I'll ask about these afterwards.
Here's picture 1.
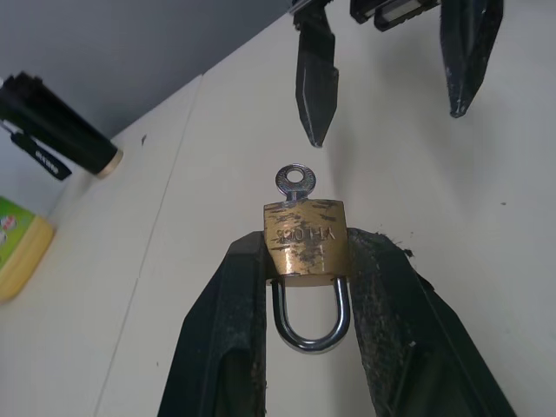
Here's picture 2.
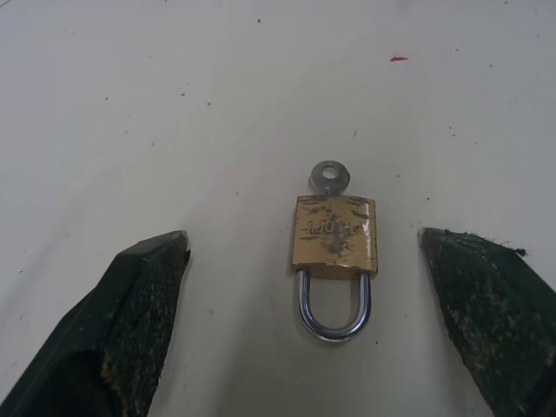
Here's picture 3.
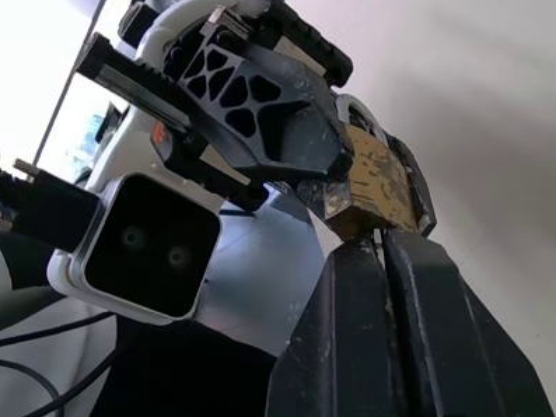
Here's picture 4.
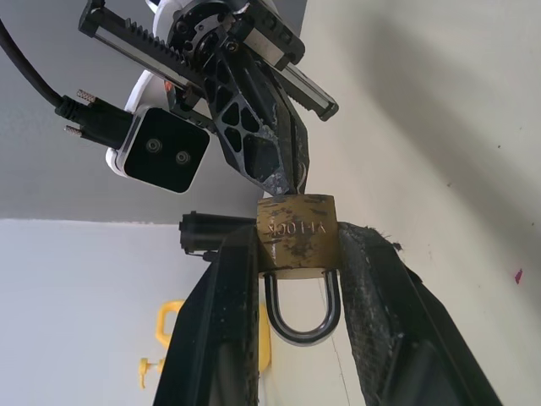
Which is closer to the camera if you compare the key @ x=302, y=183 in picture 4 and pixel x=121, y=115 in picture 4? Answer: key @ x=302, y=183 in picture 4
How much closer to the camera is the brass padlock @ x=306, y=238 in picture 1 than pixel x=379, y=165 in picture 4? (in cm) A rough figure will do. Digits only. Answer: 18
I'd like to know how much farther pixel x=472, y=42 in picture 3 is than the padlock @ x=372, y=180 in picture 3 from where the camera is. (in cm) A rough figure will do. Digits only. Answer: 20
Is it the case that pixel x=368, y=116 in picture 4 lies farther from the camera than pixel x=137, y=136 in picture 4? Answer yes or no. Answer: yes
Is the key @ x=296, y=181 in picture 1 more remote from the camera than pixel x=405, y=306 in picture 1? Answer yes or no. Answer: yes
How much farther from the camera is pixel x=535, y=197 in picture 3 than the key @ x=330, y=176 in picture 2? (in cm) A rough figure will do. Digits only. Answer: 11
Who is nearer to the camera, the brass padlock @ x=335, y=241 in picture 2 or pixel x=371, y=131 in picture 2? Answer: brass padlock @ x=335, y=241 in picture 2
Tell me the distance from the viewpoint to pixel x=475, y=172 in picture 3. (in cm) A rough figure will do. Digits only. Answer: 26
